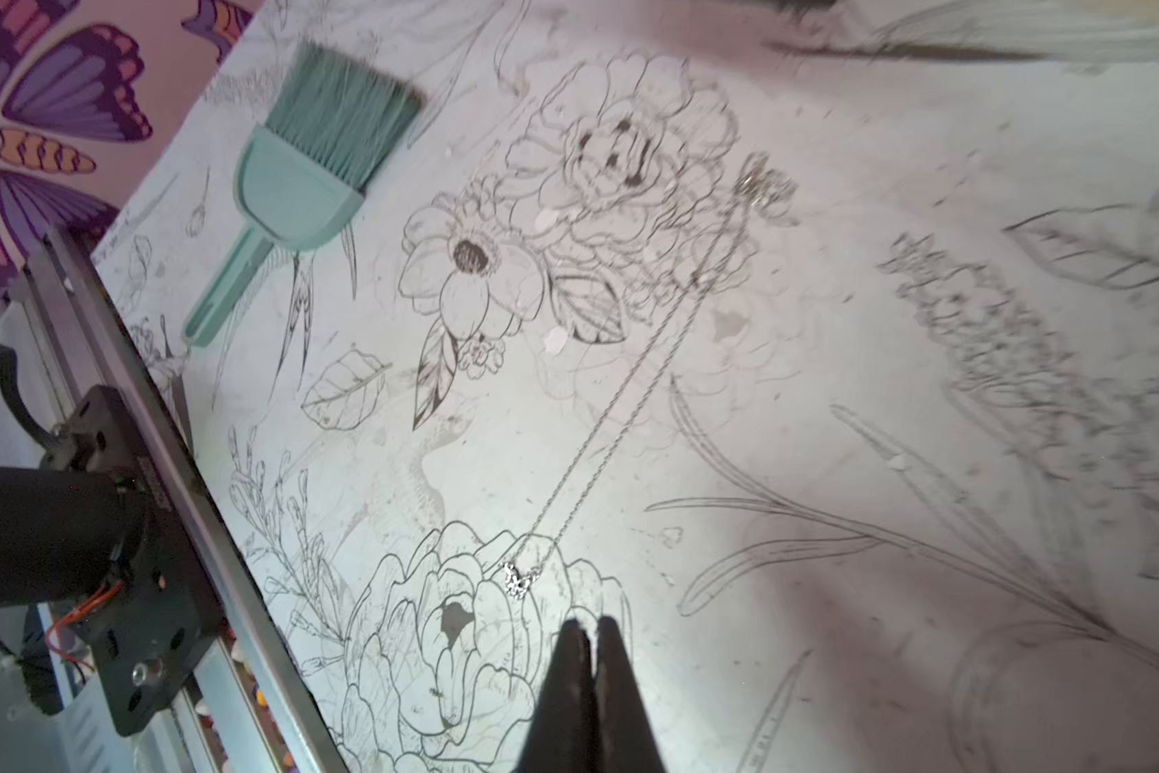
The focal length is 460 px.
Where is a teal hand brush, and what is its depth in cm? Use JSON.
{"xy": [340, 118], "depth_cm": 27.6}
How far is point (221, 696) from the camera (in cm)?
21.9
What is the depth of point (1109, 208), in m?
0.14
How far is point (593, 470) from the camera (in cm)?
18.2
